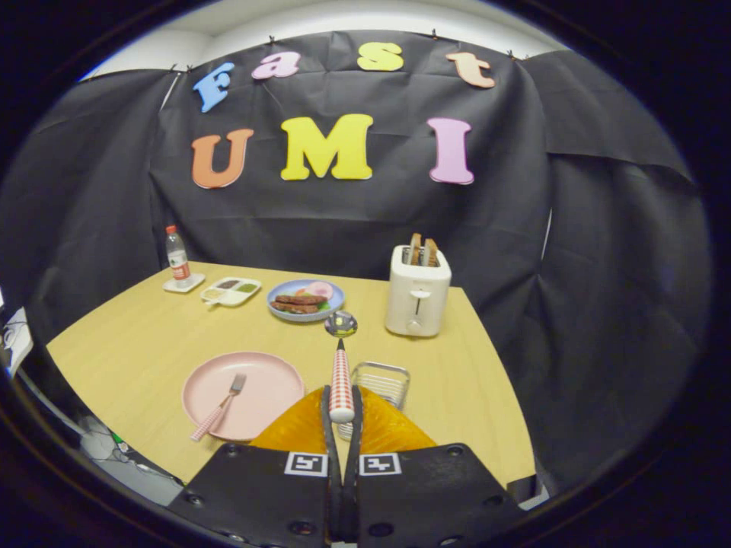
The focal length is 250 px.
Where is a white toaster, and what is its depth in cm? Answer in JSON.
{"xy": [417, 282], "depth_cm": 46.6}
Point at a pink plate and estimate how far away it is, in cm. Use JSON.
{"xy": [272, 390], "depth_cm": 34.7}
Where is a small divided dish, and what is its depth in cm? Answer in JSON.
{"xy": [231, 290], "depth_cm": 65.4}
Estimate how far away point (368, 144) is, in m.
0.726
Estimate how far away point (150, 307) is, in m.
0.536
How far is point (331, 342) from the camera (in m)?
0.501
